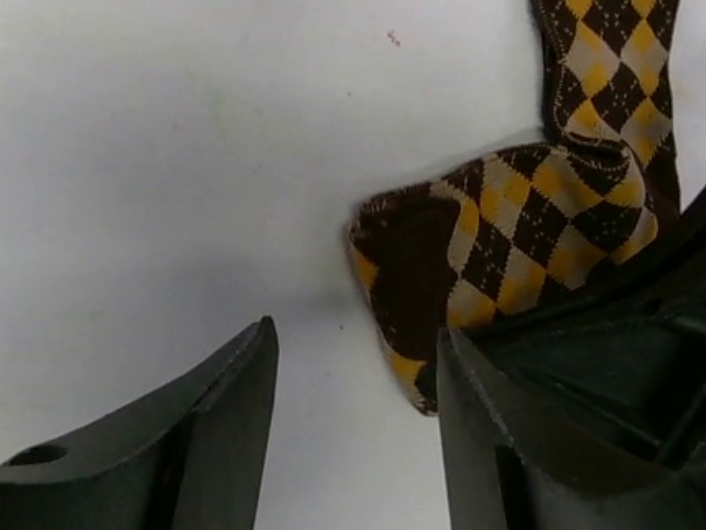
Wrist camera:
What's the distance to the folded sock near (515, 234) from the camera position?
237 mm.
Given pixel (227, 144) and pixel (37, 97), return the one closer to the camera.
Pixel (37, 97).
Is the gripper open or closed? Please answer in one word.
Open
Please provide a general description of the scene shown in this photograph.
A sock with a dark brown, yellow and beige diamond pattern lies bent on a pale surface that has a few small specks. The dark fingers of a gripper extend into view from the bottom, and part of the gripper covers the lower right of the sock.
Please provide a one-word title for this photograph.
Sock
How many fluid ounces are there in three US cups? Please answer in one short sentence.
There are 24 US fluid ounces in three US cups.
